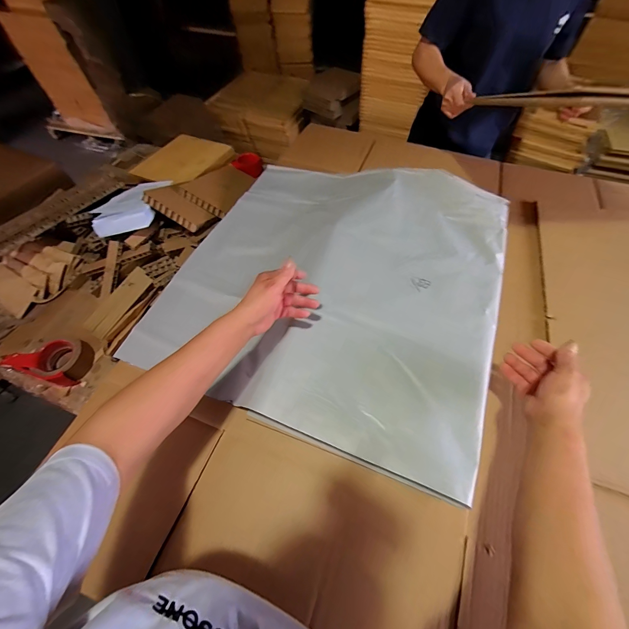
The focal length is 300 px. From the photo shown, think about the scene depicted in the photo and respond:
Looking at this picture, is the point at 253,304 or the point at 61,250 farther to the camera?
the point at 61,250

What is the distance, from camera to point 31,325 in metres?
0.753

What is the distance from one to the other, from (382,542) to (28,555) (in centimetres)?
42.2

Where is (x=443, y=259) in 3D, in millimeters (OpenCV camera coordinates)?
(278, -119, 640)

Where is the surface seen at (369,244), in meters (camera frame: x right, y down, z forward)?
(0.119, -0.151, 0.649)

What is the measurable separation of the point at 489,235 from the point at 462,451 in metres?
0.468

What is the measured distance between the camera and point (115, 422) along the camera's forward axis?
317 millimetres

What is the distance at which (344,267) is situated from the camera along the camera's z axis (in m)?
0.620

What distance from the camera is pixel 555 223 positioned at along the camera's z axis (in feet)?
2.659

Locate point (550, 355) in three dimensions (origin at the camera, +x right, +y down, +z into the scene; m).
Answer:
(0.352, 0.060, 0.444)

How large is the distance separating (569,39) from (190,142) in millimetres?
1250

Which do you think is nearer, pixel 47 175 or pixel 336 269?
pixel 336 269

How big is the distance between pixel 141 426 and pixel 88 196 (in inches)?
37.70

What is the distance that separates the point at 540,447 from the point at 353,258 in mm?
433

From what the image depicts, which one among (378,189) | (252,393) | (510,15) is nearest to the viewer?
(252,393)

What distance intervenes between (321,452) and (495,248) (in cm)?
55.4

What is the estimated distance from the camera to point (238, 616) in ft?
0.878

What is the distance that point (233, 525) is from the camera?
1.534ft

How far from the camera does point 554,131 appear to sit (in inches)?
54.41

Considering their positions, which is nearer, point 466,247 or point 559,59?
point 466,247

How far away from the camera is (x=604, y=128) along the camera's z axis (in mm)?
1355

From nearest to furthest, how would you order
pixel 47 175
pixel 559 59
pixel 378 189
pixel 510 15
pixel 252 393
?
pixel 252 393, pixel 378 189, pixel 510 15, pixel 559 59, pixel 47 175

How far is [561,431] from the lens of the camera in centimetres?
35.1
